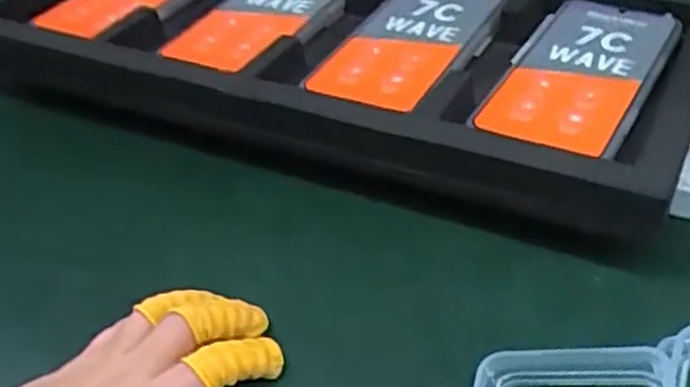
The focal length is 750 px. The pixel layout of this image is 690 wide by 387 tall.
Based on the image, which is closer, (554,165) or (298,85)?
(554,165)

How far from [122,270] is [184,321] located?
0.243 meters

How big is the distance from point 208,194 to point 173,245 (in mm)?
51

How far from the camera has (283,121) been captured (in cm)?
41.5

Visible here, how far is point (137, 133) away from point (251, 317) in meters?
0.197

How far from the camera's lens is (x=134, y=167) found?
51.3 centimetres

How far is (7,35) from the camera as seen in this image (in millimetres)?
497

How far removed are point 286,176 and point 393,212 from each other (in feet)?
0.229

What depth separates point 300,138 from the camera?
41.8 centimetres

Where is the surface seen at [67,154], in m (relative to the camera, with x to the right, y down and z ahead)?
(-0.191, -0.027, 0.528)

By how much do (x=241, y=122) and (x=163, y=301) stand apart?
128 mm

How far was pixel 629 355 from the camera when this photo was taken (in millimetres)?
295

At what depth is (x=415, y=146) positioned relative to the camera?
1.252 ft

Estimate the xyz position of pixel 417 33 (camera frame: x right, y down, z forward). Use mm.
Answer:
(48, -105, 486)

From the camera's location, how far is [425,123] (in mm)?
387

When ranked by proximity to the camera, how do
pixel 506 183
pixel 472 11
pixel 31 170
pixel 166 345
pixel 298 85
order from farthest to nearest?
pixel 31 170
pixel 472 11
pixel 298 85
pixel 506 183
pixel 166 345

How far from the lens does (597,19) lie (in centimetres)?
46.9

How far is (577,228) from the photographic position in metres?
0.362

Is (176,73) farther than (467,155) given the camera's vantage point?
Yes

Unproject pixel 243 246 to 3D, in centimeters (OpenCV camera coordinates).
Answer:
(-6.8, 3.6, 51.3)

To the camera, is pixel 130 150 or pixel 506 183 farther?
pixel 130 150

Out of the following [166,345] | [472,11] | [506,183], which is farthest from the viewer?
[472,11]

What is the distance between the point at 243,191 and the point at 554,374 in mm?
237
